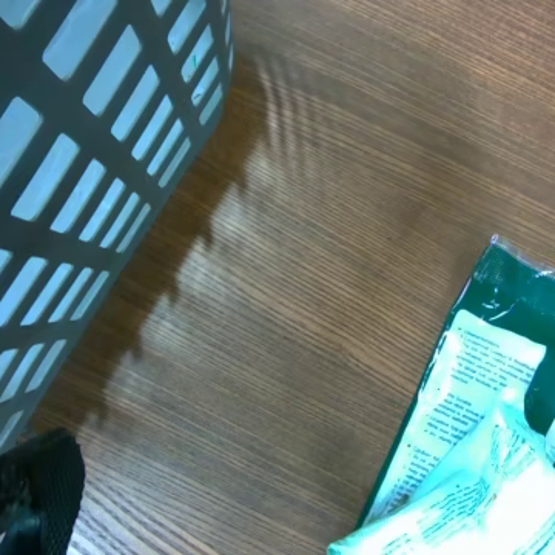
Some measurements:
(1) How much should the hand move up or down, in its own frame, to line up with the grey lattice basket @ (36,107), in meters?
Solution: 0.057 meters up.
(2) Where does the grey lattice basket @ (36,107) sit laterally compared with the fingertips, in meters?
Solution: 0.074 meters to the left.
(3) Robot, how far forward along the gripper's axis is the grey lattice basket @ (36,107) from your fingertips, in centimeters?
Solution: 5.5 centimeters.
